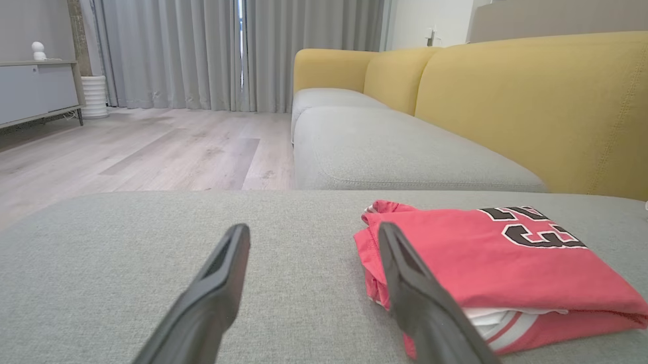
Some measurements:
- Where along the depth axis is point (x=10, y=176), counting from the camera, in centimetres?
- Roughly 146 centimetres from the viewpoint.
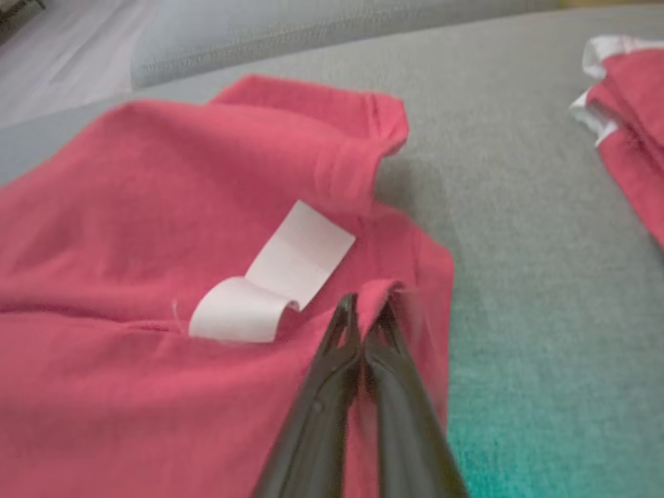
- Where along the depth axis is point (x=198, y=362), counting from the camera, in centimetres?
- Roughly 11 centimetres from the viewpoint.
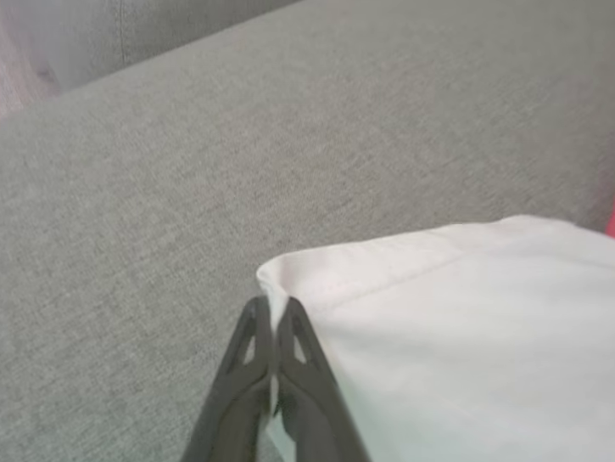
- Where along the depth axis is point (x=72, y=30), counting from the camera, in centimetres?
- Roughly 36 centimetres from the viewpoint.
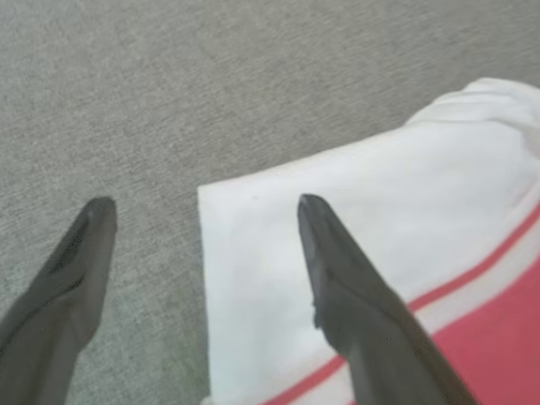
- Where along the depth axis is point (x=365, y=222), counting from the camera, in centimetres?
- Roughly 14 centimetres from the viewpoint.
